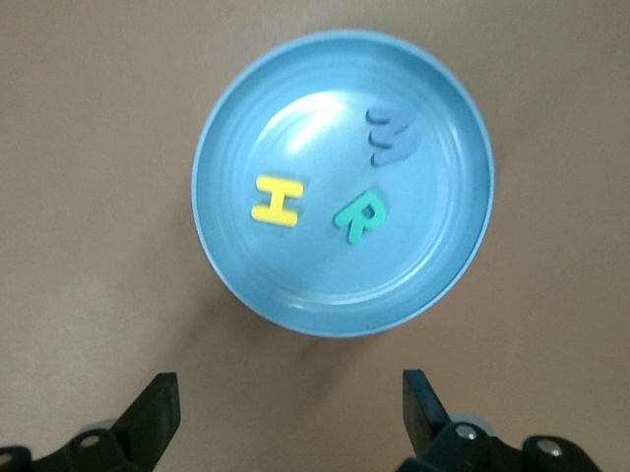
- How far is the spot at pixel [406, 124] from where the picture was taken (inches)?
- About 10.1 inches.
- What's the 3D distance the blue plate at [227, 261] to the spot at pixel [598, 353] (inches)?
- 12.5 inches
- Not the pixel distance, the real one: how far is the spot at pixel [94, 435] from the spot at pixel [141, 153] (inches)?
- They're about 7.7 inches apart.
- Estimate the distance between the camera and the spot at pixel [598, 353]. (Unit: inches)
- I'd say 12.7 inches.
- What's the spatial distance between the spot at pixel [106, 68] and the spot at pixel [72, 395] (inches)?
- Just about 9.5 inches.
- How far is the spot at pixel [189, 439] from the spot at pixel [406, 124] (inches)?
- Looks like 11.6 inches.
